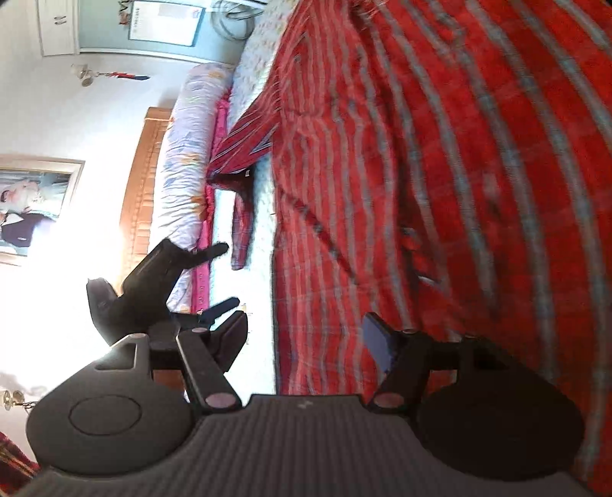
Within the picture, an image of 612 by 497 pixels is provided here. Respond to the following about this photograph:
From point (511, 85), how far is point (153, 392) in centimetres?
19.5

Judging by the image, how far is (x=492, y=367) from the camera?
66 millimetres

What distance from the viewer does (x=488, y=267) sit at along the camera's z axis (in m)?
0.123

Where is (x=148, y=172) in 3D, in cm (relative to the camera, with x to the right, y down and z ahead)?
(-95.1, -48.1, 141.3)

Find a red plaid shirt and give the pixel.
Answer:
[440,171]

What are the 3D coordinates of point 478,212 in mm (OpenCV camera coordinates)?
(88, -23, 130)

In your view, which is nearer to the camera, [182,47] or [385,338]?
[385,338]

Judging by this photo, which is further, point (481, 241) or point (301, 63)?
point (301, 63)

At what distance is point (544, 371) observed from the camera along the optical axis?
87 mm

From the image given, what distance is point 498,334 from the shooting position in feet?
0.374

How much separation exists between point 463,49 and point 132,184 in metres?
1.701

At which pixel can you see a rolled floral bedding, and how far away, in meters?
(187,171), 1.069 meters

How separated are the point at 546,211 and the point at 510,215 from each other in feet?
0.066

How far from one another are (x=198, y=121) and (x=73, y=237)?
41.52 inches

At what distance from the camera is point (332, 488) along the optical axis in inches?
1.36

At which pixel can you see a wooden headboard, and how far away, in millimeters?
(141, 191), 1379 millimeters

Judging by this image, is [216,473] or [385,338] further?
[385,338]

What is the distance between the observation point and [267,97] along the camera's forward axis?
437 millimetres

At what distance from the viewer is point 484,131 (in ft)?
0.408

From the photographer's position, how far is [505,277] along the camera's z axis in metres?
0.114
